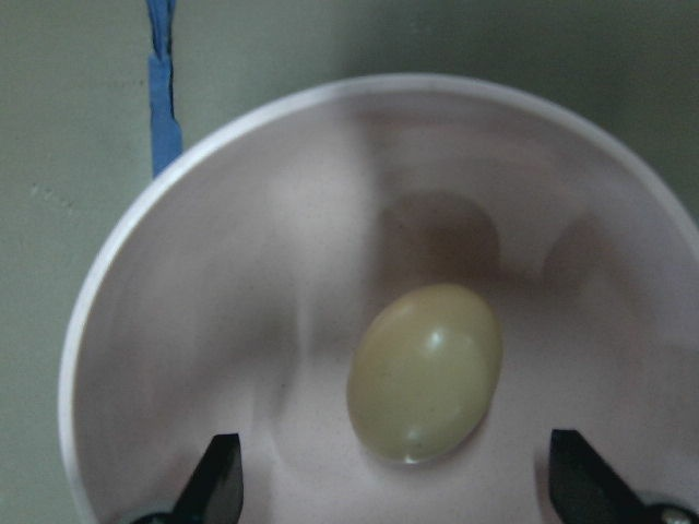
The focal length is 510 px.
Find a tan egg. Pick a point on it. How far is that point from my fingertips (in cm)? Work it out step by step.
Where the fingertips would meet: pixel (391, 445), depth ≈ 16.0 cm
Tan egg: pixel (428, 357), depth ≈ 14.6 cm
Forward = object depth - fingertip depth = 14.6 - 16.0 = -1.4 cm
Right of the fingertips ≈ 1.0 cm
Down from the fingertips ≈ -3.0 cm
Straight-line distance = √(forward² + right² + down²) = √((-1.4)² + 1.0² + (-3.0)²) = 3.5 cm
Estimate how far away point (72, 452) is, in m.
0.11
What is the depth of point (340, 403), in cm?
17.9
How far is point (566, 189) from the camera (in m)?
0.13
